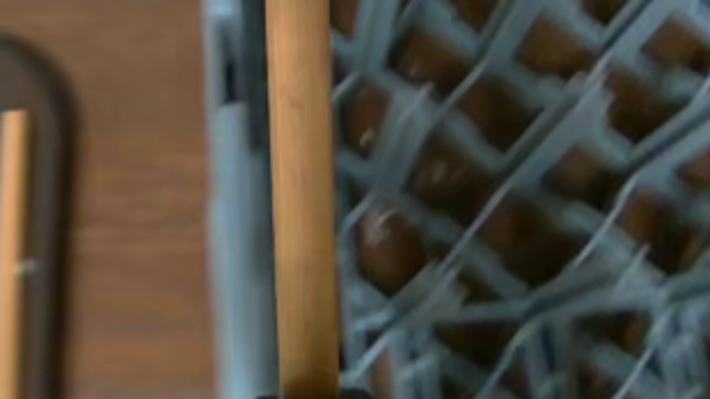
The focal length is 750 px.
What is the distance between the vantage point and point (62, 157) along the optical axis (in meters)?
0.294

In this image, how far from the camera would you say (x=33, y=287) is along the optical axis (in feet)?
0.898

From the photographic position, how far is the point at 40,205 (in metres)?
0.281

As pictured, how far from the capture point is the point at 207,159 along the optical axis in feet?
0.987

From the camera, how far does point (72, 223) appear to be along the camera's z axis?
287 mm

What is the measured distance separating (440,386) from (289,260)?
0.650ft

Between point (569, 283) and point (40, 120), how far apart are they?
0.216 metres

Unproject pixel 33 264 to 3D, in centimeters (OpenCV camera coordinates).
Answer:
(-12.3, 2.5, 27.6)

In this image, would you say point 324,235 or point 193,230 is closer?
point 324,235

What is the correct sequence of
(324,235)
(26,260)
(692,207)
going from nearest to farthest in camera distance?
(324,235)
(26,260)
(692,207)

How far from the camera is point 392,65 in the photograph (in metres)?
0.308

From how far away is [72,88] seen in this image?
304 millimetres

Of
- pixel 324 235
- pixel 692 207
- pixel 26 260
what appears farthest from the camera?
pixel 692 207

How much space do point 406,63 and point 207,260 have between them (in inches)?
4.50

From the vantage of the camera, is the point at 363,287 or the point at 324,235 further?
the point at 363,287

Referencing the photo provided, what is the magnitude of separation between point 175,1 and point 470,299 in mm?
178

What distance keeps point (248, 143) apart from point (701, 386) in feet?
0.620

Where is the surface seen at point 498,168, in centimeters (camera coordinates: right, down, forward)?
(5.6, -1.2, 29.8)

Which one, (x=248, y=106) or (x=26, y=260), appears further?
(x=26, y=260)

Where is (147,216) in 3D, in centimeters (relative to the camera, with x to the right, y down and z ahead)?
(-8.3, 0.7, 29.1)

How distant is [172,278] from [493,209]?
0.417 ft

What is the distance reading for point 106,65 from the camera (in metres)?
0.308

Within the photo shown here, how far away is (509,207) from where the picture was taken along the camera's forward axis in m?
0.294
